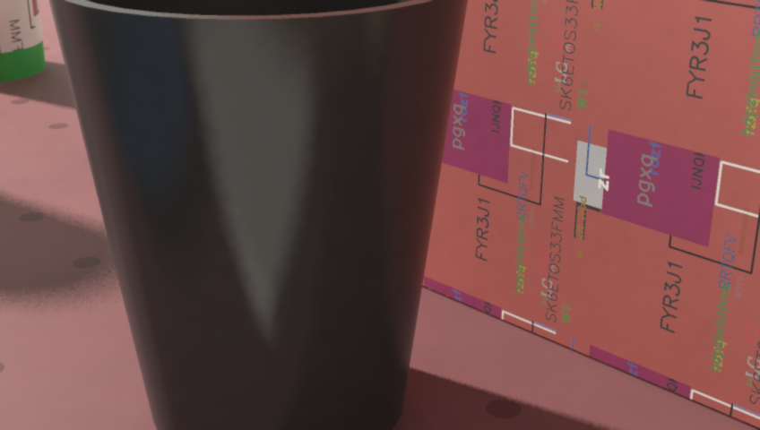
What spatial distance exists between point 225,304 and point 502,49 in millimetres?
110

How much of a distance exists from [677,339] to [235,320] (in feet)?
0.380

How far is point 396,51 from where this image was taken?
208 mm

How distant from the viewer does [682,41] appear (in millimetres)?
251

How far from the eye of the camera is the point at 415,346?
0.303 m

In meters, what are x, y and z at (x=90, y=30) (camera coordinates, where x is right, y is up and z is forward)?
(-0.055, 0.035, 0.207)

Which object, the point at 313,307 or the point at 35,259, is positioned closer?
the point at 313,307

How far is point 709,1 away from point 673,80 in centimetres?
2.1

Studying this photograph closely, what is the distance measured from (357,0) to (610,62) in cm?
6.5

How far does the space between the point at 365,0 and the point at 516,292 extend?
94 millimetres

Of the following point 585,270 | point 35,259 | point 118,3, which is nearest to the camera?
point 118,3

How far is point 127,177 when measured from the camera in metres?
0.220

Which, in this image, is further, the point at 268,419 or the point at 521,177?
the point at 521,177

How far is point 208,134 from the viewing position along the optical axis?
0.206m

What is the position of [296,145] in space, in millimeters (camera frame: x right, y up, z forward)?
(-16, 13, 208)

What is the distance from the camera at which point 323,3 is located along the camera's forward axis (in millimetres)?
277

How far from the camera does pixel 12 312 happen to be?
0.322 meters

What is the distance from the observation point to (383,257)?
231mm

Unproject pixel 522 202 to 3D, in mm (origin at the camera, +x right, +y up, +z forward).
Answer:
(39, 4, 299)

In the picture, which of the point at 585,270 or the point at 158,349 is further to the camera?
the point at 585,270

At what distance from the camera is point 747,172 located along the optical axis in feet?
0.814

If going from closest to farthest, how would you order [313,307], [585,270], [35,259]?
[313,307]
[585,270]
[35,259]

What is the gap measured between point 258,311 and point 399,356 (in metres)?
0.043
